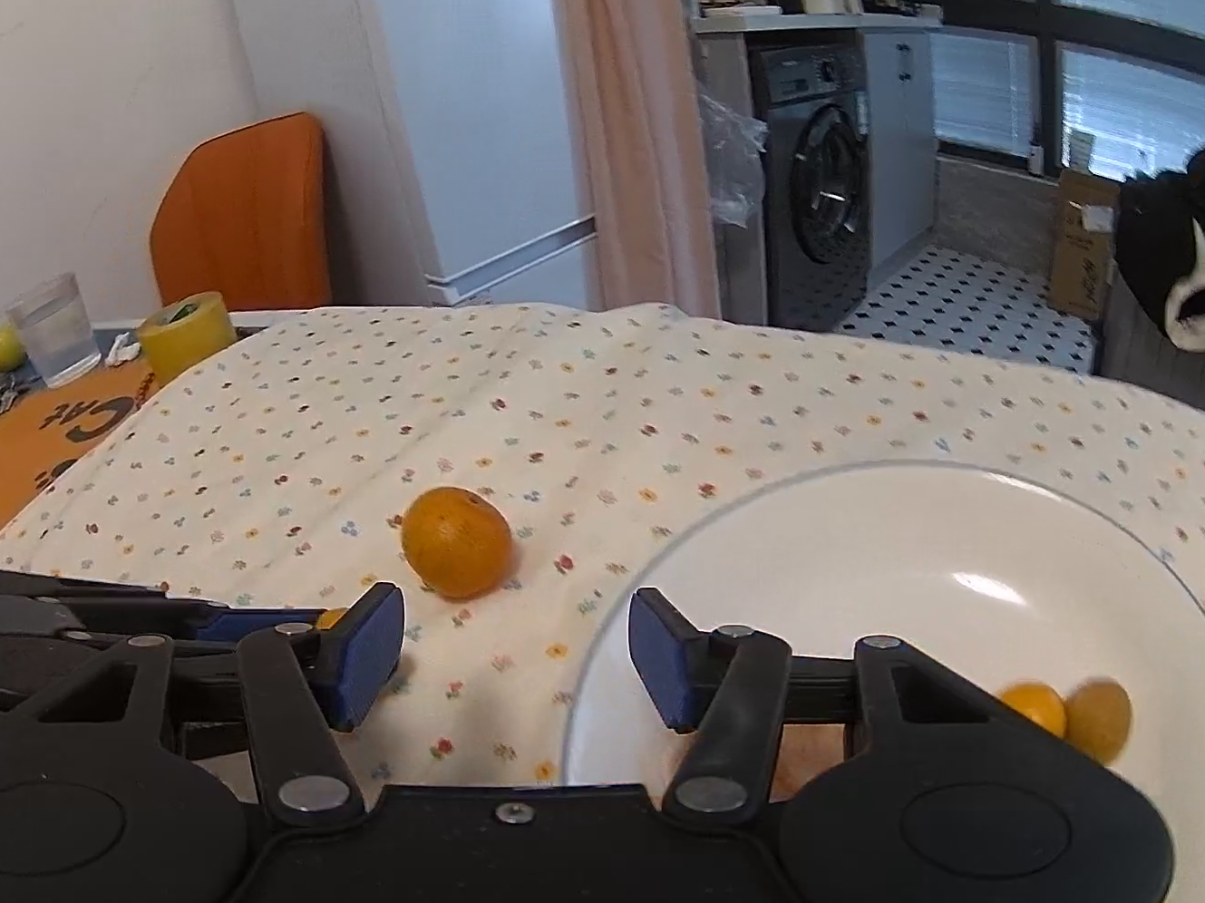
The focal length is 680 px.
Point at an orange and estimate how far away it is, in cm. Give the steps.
Pixel: (457, 540)
Opposite edges: (417, 497), (496, 585)
Size in pixels = √((496 − 417)² + (585 − 497)²) = 118 px
Real size ≈ 4.5 cm
Depth = focal length × real size / size in pixels = 680 × 4.5 / 118 = 25.9 cm
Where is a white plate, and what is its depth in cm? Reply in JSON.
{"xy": [996, 573], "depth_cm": 18.4}
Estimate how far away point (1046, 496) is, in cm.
18.2
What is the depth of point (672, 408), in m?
0.34
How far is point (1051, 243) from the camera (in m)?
1.79
